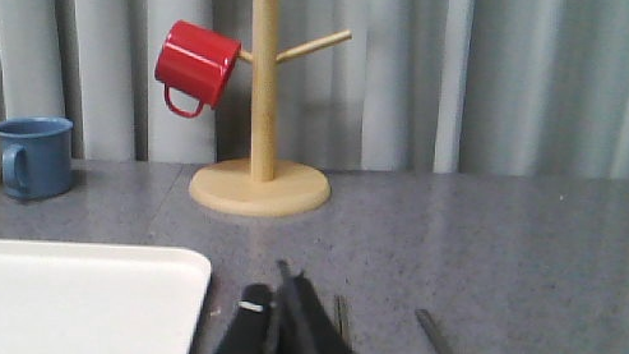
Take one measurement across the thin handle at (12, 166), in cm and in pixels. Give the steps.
Physical size ≈ 4.5 cm
Edges: (12, 145), (14, 188)
Size in pixels = √((14 - 12)² + (188 - 145)²) = 43 px
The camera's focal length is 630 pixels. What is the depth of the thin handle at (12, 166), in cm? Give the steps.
Depth = focal length × physical size / size in pixels = 630 × 4.5 / 43 = 65.9 cm
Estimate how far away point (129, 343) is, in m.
0.395
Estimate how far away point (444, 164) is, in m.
0.737
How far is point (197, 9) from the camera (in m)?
0.706
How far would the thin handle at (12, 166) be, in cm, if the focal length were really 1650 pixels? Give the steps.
Depth = focal length × physical size / size in pixels = 1650 × 4.5 / 43 = 172.7 cm
